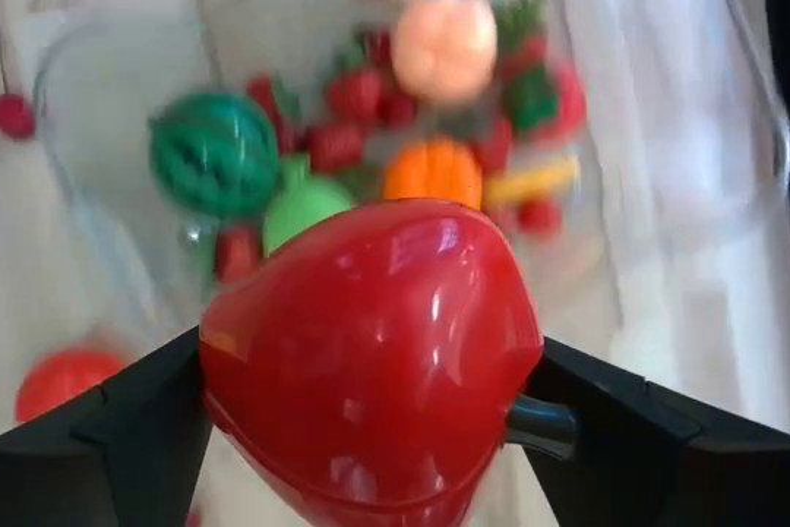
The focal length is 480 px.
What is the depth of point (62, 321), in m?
0.259
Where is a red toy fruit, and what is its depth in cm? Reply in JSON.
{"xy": [72, 371], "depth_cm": 22.5}
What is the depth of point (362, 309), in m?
0.072
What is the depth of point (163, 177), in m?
0.214
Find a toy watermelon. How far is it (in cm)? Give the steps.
Location: (215, 147)
Opposite edges: (151, 156), (277, 156)
Apparent size = 277 - 151 = 126 px
Real size ≈ 5.6 cm
Depth = focal length × real size / apparent size = 480 × 5.6 / 126 = 21.3 cm
